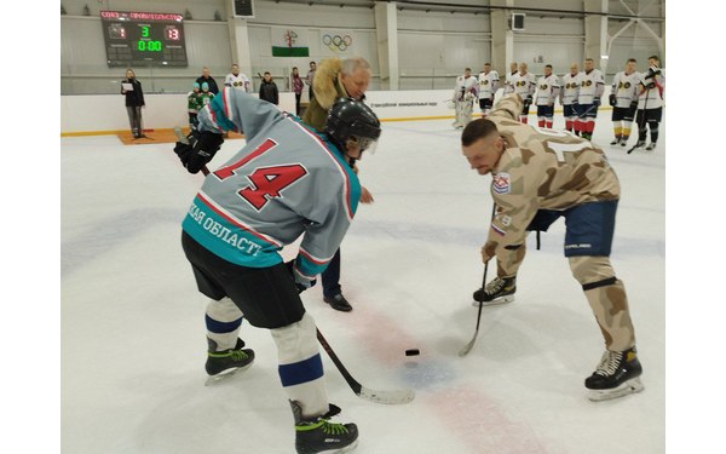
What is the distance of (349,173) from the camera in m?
1.57

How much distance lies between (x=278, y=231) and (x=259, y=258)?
0.37 ft

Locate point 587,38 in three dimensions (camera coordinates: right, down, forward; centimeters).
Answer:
(935, -786, 1984)

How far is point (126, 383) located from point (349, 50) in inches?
630

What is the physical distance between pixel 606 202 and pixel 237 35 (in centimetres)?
1447

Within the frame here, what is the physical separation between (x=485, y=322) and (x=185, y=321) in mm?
1631

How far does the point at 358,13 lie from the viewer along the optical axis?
16531 millimetres

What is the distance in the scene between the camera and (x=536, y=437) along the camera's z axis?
1695 millimetres

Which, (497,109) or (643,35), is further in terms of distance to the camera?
(643,35)

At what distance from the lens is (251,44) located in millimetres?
15250

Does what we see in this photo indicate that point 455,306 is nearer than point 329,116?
No

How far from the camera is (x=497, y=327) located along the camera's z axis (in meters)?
2.51

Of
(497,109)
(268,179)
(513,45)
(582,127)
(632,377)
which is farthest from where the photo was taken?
(513,45)

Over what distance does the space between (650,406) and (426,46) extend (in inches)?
687

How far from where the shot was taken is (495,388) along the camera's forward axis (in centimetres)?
200

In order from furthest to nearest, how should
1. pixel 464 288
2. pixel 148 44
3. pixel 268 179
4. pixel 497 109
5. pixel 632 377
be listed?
pixel 148 44, pixel 464 288, pixel 497 109, pixel 632 377, pixel 268 179

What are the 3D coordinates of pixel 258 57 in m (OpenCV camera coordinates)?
(-3.39, -5.48, 15.42)

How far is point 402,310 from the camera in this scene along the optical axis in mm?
2725

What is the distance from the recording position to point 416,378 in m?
2.10

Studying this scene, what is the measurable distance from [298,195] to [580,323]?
1.76 metres

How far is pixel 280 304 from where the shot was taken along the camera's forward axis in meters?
1.55

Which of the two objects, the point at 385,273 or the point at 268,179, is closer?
the point at 268,179

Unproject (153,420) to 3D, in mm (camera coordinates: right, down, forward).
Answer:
(-814, 751, 1849)
